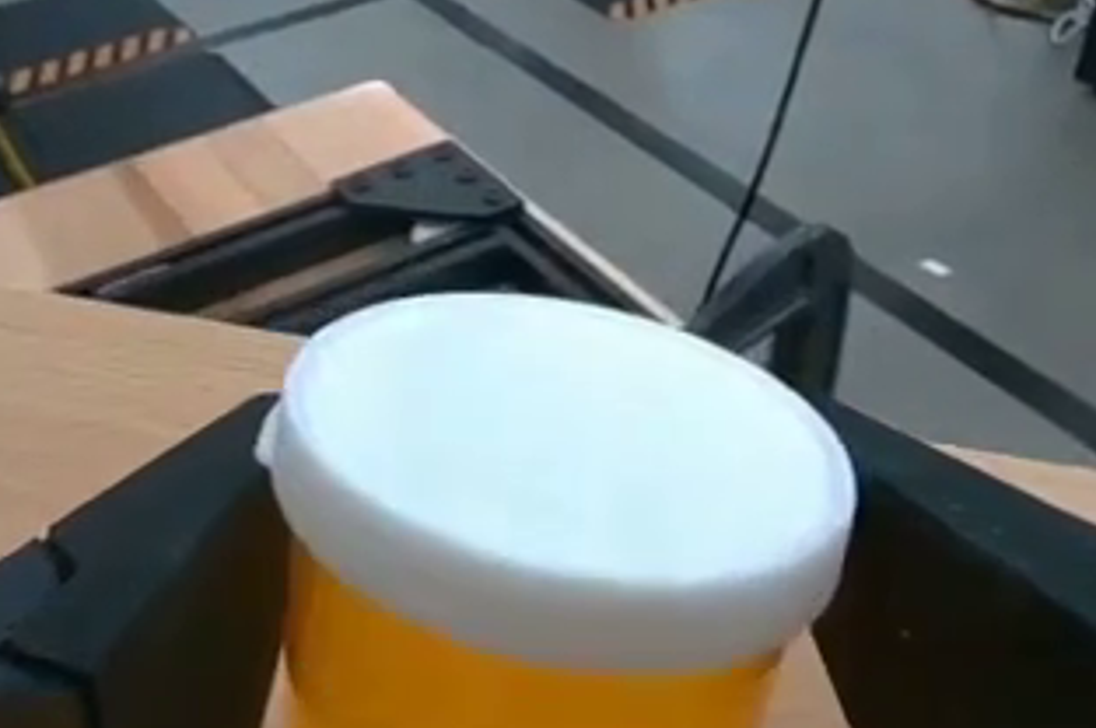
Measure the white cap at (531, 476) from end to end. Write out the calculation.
Actual span ≈ 4.1 cm
Endpoints: (274, 416), (843, 550)
Span in pixels = √((843 - 274)² + (550 - 416)²) = 585 px
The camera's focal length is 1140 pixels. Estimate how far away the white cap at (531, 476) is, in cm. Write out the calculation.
Depth = focal length · actual span / span in pixels = 1140 · 4.1 / 585 = 8.0 cm
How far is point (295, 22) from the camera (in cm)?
259.8
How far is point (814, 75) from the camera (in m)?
2.232
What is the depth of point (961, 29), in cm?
235.7
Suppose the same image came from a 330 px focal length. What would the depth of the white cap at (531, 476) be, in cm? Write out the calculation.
Depth = focal length · actual span / span in pixels = 330 · 4.1 / 585 = 2.3 cm
